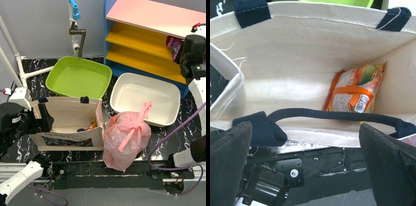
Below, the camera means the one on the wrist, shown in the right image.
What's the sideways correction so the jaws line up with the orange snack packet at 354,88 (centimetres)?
right by 10.0
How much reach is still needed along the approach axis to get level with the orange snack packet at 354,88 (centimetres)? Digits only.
19.1
